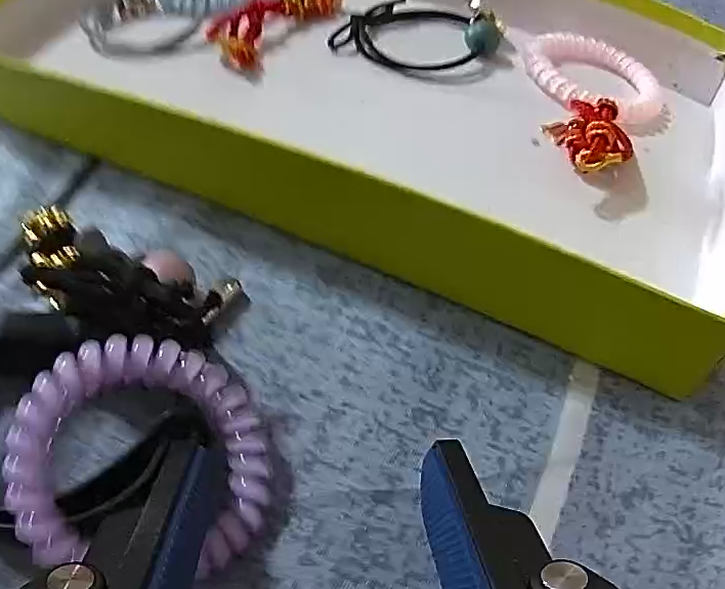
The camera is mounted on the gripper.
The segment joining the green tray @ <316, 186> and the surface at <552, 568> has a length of 9.8 centimeters.
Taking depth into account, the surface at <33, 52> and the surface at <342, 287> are 17.4 centimeters apart.
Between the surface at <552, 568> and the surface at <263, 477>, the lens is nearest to the surface at <552, 568>.
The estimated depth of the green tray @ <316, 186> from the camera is 14.5 centimeters.
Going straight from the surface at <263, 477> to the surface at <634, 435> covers 8.6 centimeters.
